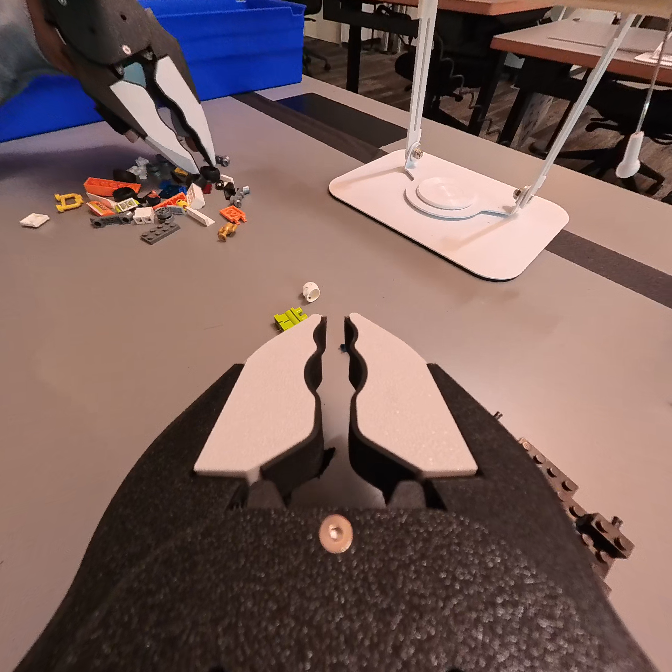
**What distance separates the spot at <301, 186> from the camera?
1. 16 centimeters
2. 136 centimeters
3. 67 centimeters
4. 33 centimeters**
4.

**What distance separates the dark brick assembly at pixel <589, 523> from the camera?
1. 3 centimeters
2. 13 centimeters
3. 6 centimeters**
2.

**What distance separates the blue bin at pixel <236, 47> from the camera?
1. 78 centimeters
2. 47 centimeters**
2.

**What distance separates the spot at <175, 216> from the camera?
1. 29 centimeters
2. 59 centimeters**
1.

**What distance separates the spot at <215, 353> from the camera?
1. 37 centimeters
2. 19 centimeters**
2.

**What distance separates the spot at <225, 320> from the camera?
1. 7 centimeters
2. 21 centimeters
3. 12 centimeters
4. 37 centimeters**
2.

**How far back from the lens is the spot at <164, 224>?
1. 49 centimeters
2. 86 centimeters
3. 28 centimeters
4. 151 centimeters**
3.

